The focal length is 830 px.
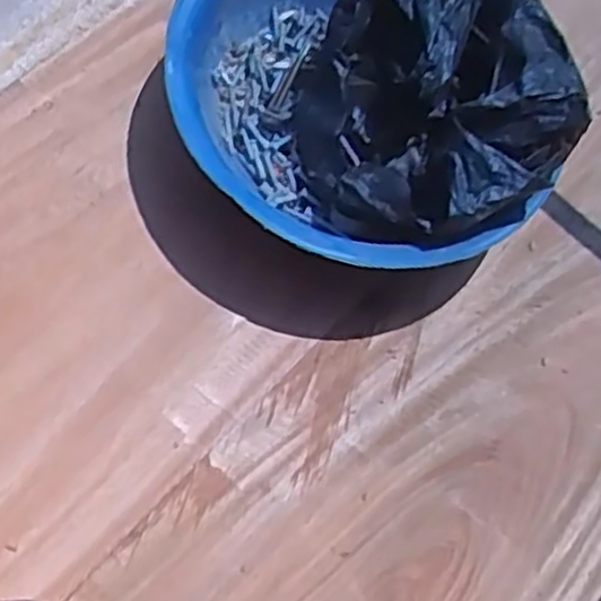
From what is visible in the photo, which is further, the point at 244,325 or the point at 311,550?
the point at 244,325

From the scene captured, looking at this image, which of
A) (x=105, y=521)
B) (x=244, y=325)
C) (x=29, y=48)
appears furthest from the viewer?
(x=29, y=48)

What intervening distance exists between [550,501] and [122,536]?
22.2cm

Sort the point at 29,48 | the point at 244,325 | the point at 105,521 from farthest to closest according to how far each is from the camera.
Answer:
the point at 29,48
the point at 244,325
the point at 105,521

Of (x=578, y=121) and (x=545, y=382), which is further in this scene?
(x=545, y=382)

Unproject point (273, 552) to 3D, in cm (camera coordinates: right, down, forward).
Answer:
(-1.3, 12.4, 40.5)

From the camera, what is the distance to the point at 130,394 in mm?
426

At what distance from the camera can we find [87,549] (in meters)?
0.393

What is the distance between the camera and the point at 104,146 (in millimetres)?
475

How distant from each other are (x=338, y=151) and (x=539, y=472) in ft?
0.671

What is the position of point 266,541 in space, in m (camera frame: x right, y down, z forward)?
(-0.017, 0.119, 0.407)

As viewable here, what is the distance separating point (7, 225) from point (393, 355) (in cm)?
22.5

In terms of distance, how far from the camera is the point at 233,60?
492mm

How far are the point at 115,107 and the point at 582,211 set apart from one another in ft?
0.953

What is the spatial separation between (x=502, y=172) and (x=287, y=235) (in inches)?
4.32

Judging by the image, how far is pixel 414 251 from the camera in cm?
42.0

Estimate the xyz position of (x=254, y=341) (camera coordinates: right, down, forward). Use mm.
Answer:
(-25, 22, 449)

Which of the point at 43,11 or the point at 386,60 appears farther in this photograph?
the point at 43,11

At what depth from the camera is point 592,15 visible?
602mm

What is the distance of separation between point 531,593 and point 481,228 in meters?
0.185

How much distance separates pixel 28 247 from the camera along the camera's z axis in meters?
0.447

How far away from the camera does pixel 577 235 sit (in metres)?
0.511

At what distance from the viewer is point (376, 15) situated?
0.450 metres
